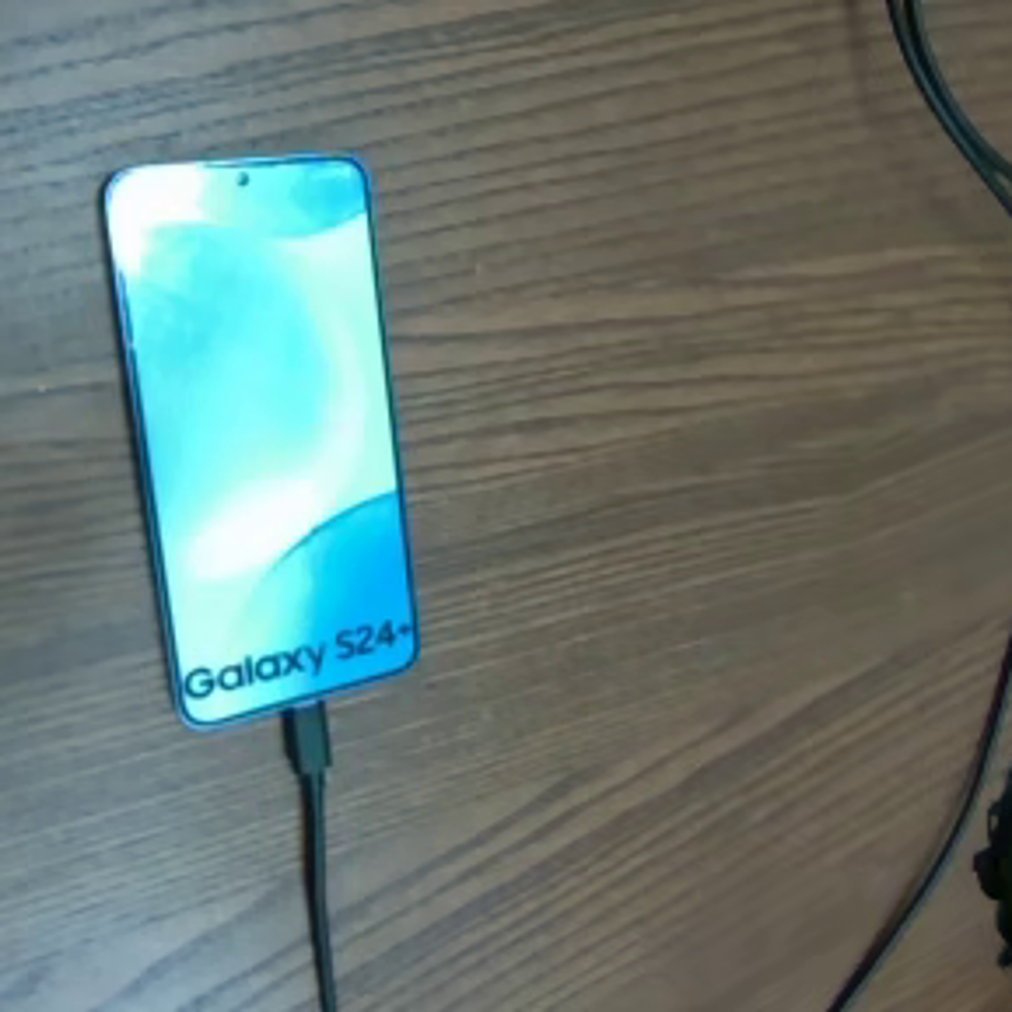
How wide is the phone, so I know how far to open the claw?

Approx. 7 centimetres

